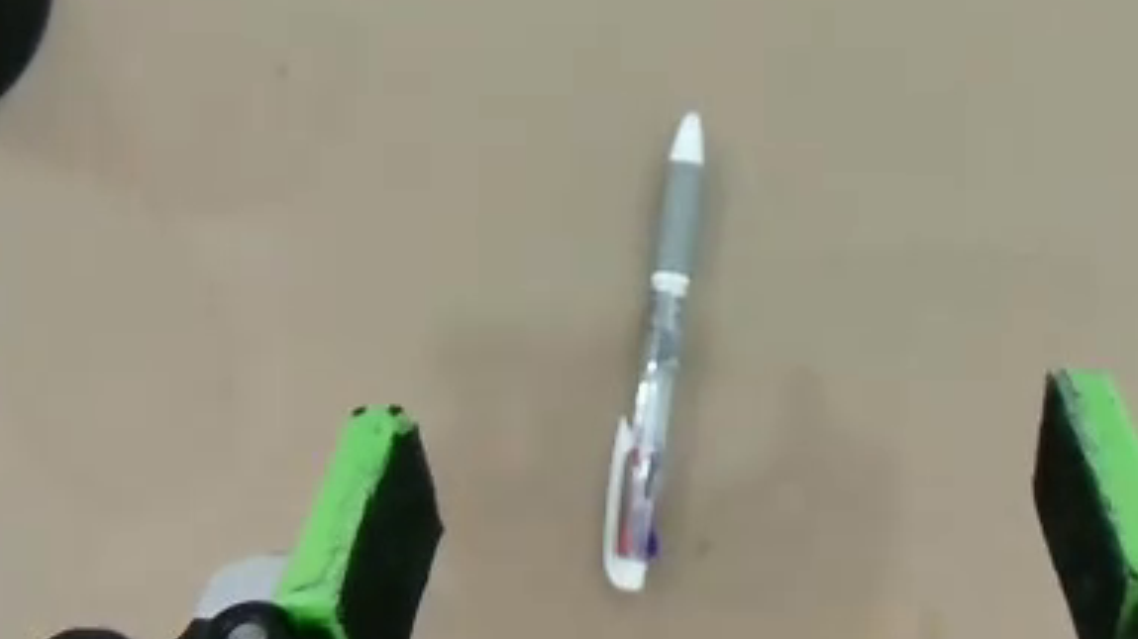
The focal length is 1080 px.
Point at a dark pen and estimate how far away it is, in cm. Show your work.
Pixel: (661, 337)
Endpoints: (624, 589), (684, 117)
Apparent size = √((684 − 624)² + (589 − 117)²) = 476 px
Physical size ≈ 14.2 cm
Distance from the camera = focal length × physical size / apparent size = 1080 × 14.2 / 476 = 32.2 cm
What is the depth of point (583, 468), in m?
0.305
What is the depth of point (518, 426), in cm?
30.4
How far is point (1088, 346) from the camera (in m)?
0.342
